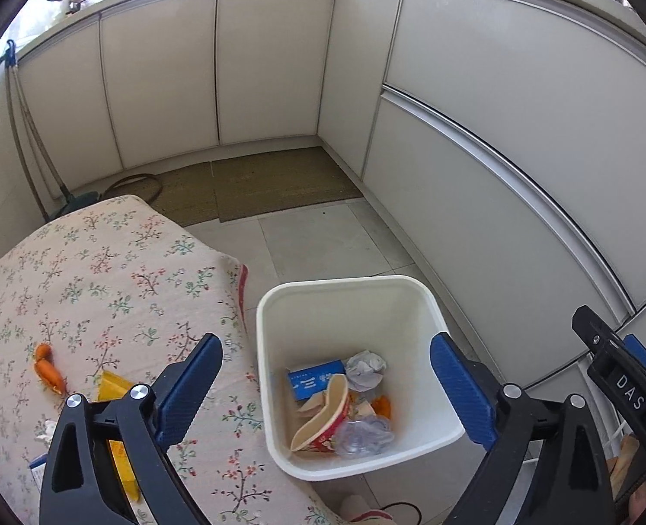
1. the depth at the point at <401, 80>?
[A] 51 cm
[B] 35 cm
A
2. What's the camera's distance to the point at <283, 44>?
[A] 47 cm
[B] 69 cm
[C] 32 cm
B
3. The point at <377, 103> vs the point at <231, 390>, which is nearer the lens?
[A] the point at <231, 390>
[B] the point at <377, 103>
A
